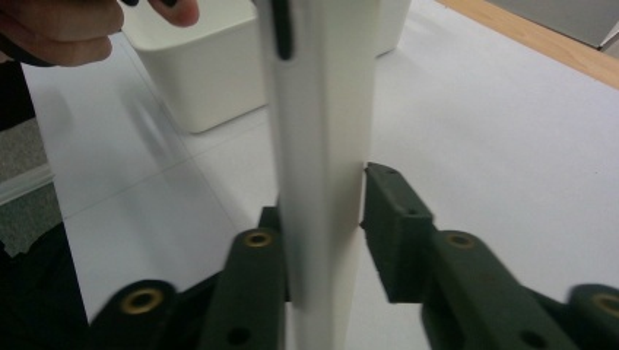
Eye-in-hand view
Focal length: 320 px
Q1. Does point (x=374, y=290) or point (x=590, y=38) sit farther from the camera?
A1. Point (x=590, y=38).

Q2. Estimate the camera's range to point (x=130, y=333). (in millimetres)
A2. 51 millimeters.

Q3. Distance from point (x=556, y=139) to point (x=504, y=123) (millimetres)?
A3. 45 millimeters.

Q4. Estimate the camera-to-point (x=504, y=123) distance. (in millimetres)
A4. 300 millimeters.

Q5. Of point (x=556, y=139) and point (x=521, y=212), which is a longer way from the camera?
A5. Point (x=556, y=139).

